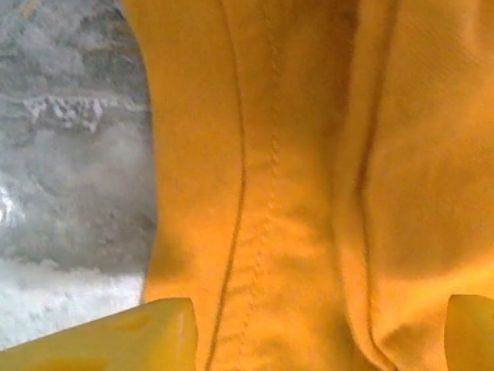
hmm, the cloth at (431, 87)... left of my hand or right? right
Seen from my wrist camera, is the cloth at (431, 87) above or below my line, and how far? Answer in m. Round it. 0.04 meters up
